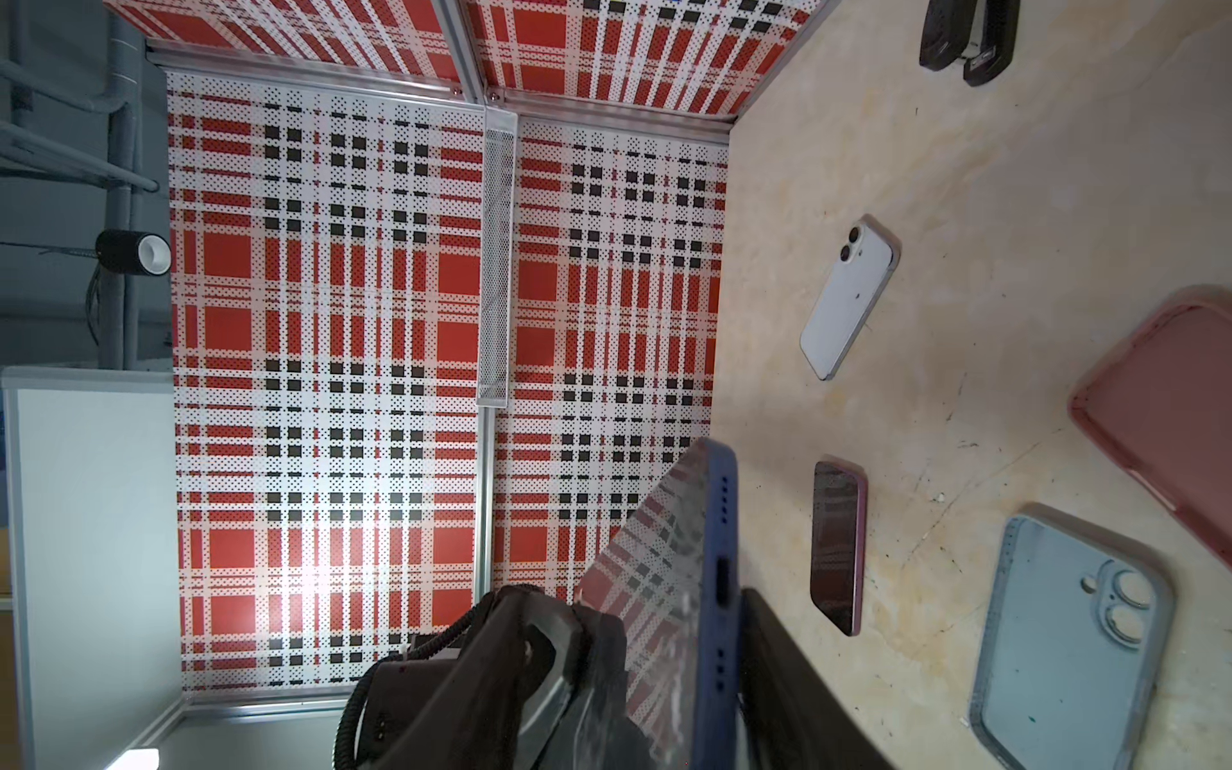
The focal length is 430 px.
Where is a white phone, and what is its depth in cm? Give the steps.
Location: (866, 263)
Endpoints: (813, 368), (881, 232)
Apparent size = sqrt((881 - 813)**2 + (368 - 232)**2) = 152 px
Actual size ~ 14.6 cm
Depth = focal length * actual size / apparent size = 430 * 14.6 / 152 = 41.3 cm
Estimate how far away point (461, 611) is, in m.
0.83
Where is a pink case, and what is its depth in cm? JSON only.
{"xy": [1123, 394], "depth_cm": 22.1}
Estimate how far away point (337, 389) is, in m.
0.77
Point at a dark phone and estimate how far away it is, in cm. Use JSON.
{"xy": [840, 487], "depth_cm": 42.7}
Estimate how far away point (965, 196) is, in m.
0.32
